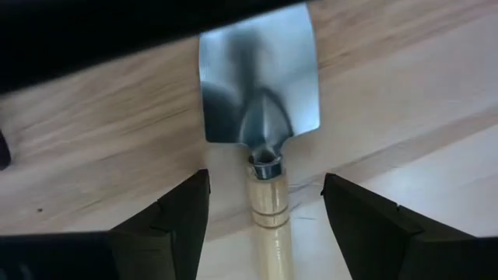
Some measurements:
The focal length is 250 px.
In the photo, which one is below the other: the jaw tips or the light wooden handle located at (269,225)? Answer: the light wooden handle located at (269,225)
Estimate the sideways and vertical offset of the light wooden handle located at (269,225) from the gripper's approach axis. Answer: left by 0.1cm, then down by 2.7cm
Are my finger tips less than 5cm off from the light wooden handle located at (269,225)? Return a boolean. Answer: true
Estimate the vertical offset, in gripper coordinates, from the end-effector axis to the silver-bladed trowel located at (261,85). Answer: up by 4.2cm
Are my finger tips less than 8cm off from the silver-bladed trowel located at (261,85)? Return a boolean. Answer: true
